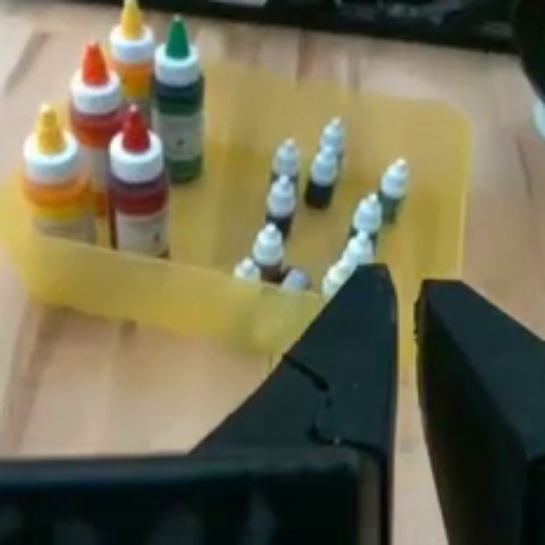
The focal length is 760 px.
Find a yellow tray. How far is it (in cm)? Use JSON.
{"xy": [179, 294], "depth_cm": 40.5}
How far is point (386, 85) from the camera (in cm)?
64.3
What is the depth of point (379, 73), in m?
0.653
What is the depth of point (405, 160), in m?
0.552
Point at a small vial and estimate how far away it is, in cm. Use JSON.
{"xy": [393, 184], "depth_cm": 50.4}
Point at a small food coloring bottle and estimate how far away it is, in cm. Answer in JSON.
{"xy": [137, 163], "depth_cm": 39.7}
